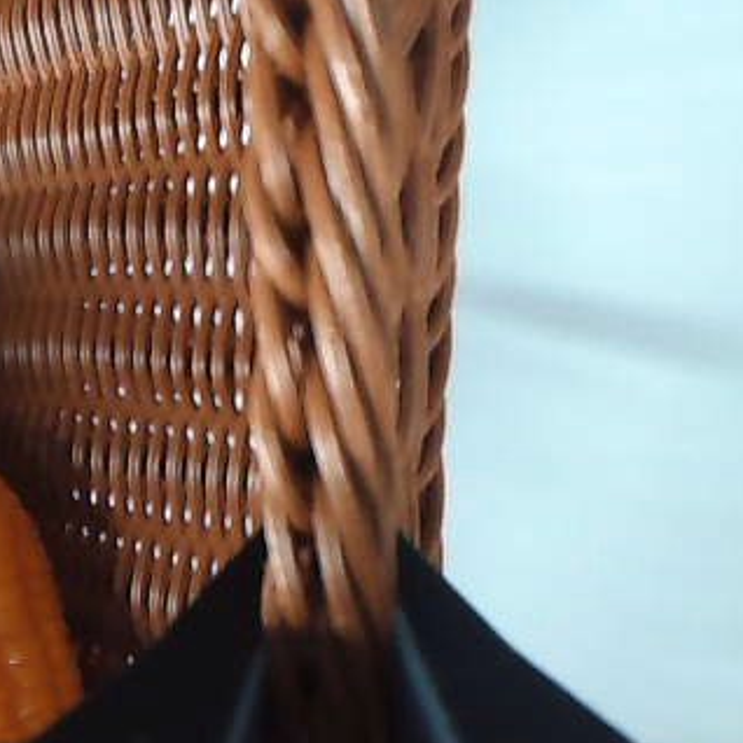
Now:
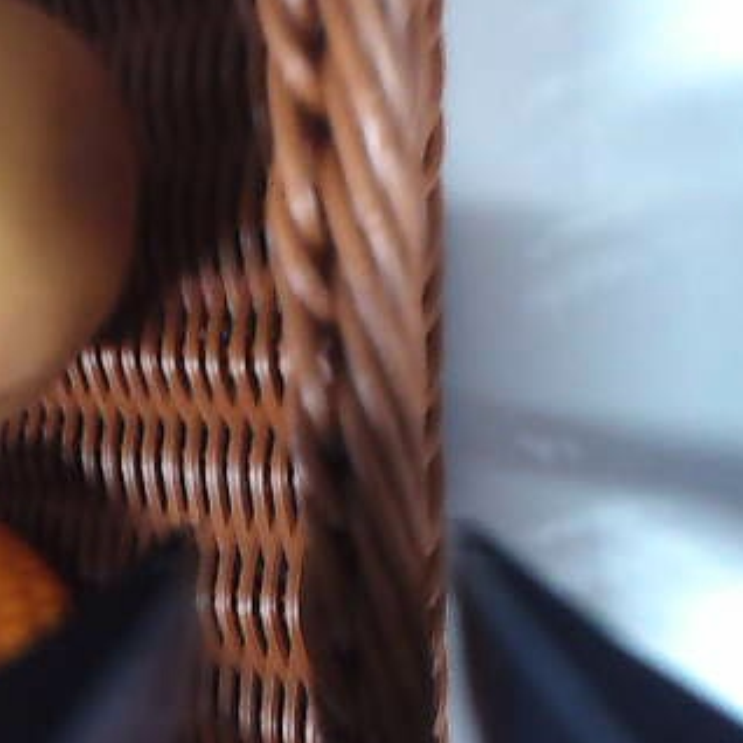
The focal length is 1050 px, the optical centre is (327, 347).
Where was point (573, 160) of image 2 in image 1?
out of view
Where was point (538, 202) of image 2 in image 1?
out of view
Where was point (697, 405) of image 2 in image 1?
out of view
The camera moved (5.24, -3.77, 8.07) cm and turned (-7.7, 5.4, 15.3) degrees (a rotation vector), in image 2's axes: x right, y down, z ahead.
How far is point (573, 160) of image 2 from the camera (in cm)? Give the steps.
Same point in image 1: out of view, so can't triangulate
Depth ~ 16.6 cm
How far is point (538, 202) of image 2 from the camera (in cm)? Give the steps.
Same point in image 1: out of view, so can't triangulate
Depth ~ 17.0 cm
